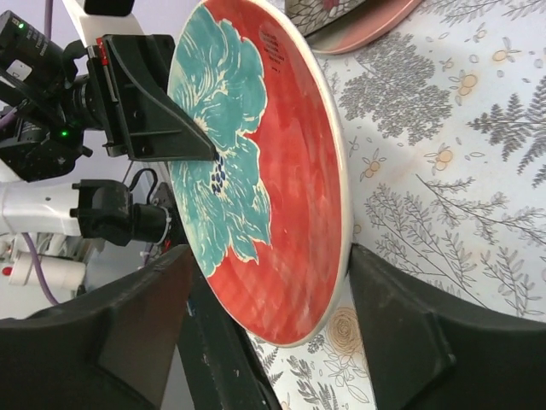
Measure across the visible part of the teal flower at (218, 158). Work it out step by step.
Real size ≈ 17.3 cm
Opposite edges: (214, 20), (222, 260)
Apparent size = sqrt((222 - 214)^2 + (260 - 20)^2) = 240 px
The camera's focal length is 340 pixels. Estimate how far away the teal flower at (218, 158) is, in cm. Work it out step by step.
Distance = focal length * real size / apparent size = 340 * 17.3 / 240 = 24.5 cm
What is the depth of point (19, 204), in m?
0.435
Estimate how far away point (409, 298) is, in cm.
8.5
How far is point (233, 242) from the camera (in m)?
0.266
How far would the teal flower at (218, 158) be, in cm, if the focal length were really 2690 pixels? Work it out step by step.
Distance = focal length * real size / apparent size = 2690 * 17.3 / 240 = 193.9 cm
